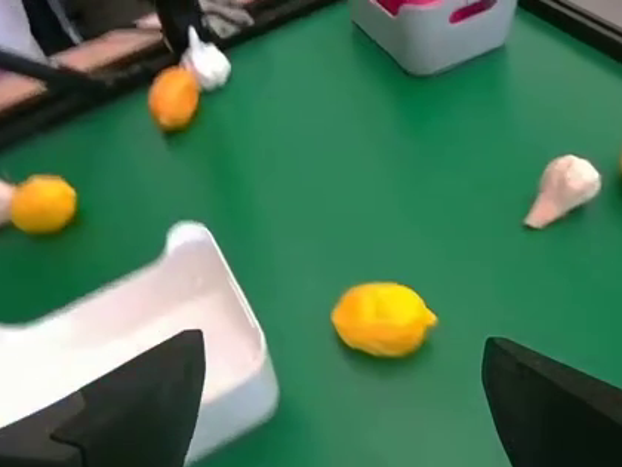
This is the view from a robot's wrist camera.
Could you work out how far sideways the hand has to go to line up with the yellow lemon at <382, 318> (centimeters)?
The lateral shift required before the jaws line up with the yellow lemon at <382, 318> is 4 centimeters to the right.

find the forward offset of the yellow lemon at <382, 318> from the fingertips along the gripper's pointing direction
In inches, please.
The approach depth from the fingertips to the yellow lemon at <382, 318> is about 8 inches.

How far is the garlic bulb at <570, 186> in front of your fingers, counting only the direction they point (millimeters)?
The axial distance from the jaws to the garlic bulb at <570, 186> is 270 millimeters.

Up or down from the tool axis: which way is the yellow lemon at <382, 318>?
To aim directly at the yellow lemon at <382, 318>, the end effector must shift, in its own frame, down.

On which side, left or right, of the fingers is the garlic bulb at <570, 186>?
To line up with the garlic bulb at <570, 186>, the gripper must shift right.

